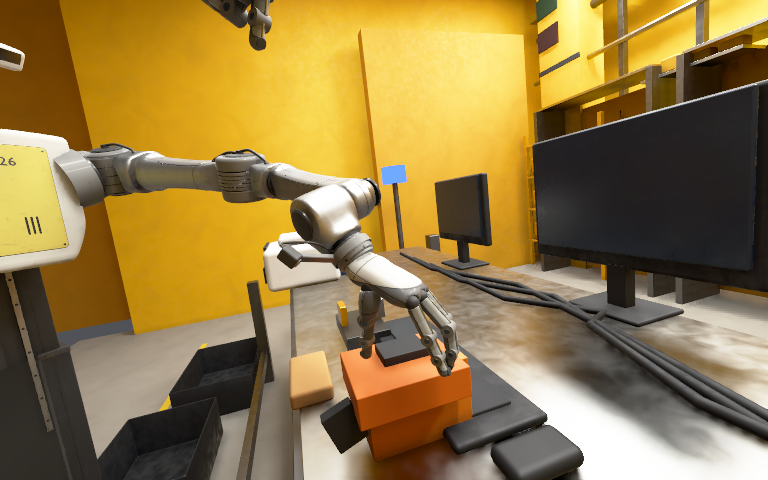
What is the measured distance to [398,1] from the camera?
13.438ft

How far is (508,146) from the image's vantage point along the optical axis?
14.338ft

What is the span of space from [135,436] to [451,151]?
397.7 cm

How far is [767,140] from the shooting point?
0.600 m

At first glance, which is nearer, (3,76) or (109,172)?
(109,172)

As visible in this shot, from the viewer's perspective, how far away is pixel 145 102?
3397 mm

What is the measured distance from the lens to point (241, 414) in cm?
190.2

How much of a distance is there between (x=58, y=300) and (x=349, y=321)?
16.449ft

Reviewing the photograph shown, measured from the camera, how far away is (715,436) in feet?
1.539

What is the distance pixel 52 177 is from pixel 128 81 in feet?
12.103

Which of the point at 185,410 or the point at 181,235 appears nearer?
the point at 185,410

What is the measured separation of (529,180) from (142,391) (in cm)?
481.7

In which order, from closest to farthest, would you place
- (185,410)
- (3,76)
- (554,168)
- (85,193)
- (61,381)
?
(85,193), (61,381), (554,168), (185,410), (3,76)

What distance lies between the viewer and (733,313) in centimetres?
244.0

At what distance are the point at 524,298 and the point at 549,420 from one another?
575 mm

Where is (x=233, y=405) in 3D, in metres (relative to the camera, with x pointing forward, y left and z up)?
(1.923, 0.927, -1.019)

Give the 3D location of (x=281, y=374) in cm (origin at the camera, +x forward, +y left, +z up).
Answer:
(231.5, 76.0, -99.7)

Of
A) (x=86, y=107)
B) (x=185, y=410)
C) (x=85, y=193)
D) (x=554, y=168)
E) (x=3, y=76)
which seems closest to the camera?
(x=85, y=193)

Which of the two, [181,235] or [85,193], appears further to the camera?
[181,235]

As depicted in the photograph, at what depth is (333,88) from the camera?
12.974 ft

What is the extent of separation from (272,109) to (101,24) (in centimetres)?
178.8

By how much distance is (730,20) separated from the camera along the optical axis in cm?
307.8

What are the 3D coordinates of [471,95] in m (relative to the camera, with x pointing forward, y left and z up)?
(4.136, -1.159, 1.913)
